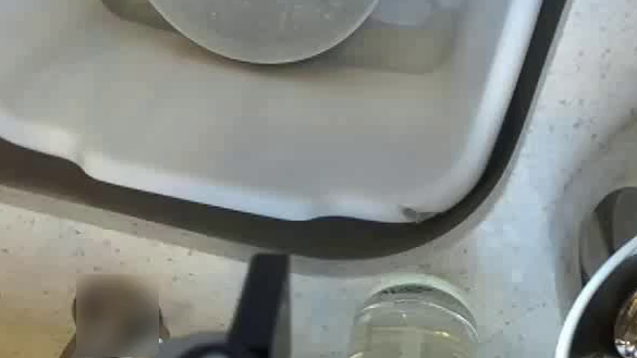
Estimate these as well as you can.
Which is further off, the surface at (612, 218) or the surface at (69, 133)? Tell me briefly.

The surface at (69, 133) lies farther out.

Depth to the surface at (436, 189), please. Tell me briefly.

42.7 centimeters, roughly.

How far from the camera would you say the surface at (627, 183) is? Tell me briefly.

Around 33.1 centimeters.

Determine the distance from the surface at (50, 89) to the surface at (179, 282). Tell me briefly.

About 14.0 centimeters apart.

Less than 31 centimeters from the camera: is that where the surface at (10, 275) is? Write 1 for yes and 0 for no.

0

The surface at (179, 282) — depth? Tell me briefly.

44.6 centimeters, roughly.

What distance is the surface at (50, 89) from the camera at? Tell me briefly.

The camera is 47.9 centimeters from the surface at (50, 89).

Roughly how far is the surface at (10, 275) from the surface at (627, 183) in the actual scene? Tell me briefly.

It comes to 33.8 centimeters.

